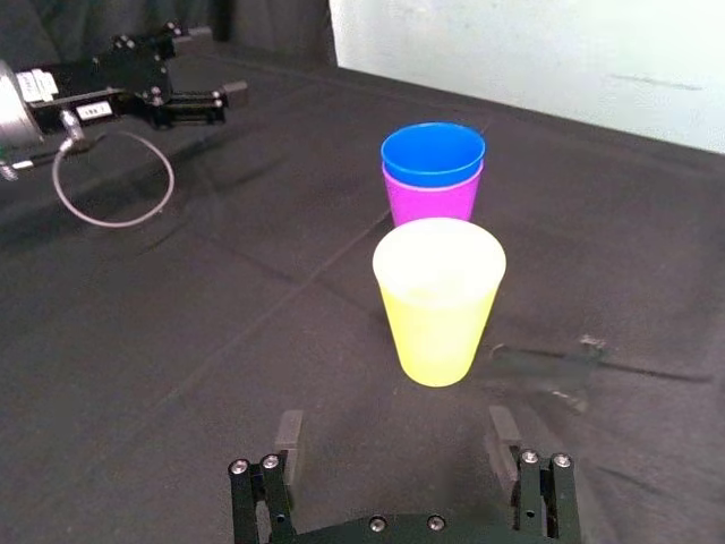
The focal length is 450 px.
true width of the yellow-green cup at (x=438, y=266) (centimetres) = 5.7
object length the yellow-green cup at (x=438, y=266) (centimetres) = 9.1
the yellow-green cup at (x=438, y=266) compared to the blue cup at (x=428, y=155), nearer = yellow-green cup
